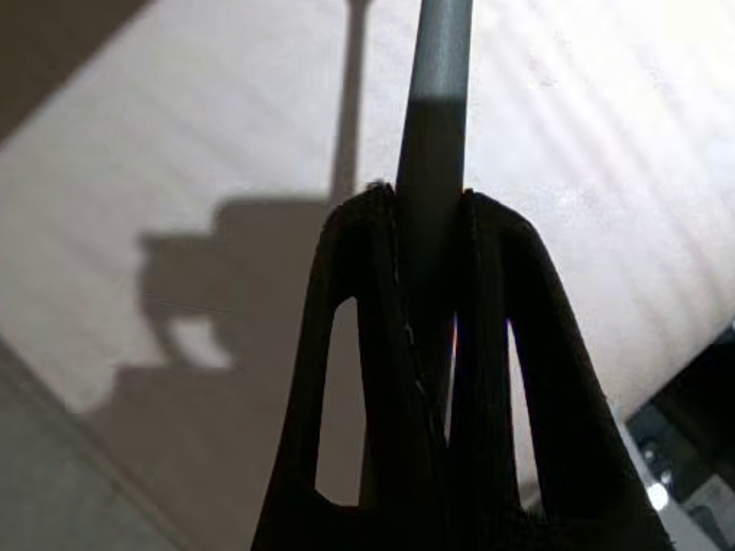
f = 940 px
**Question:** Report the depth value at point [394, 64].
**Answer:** 0.290 m

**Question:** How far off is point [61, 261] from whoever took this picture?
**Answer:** 0.292 m

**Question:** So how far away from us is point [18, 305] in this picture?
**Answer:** 0.293 m

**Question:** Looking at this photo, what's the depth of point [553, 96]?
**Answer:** 0.293 m

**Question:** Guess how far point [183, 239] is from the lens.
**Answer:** 0.293 m

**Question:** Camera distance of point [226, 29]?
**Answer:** 0.287 m

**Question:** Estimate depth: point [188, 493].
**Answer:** 0.299 m

